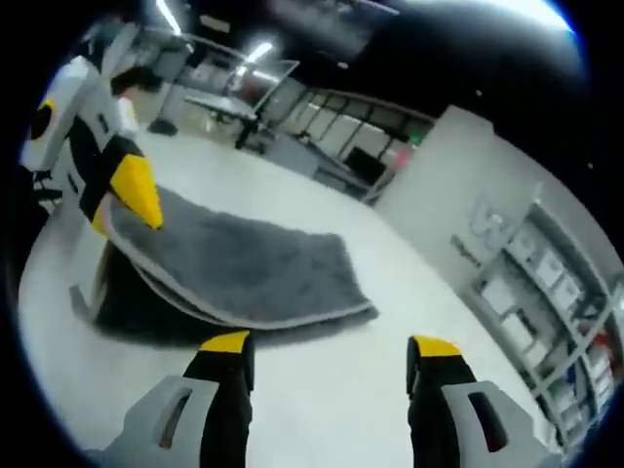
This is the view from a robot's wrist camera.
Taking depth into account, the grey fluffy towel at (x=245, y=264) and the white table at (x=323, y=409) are 16.4 cm apart.
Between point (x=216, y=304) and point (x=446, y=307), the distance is 64.6 cm.
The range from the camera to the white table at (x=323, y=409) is 14.3 cm.
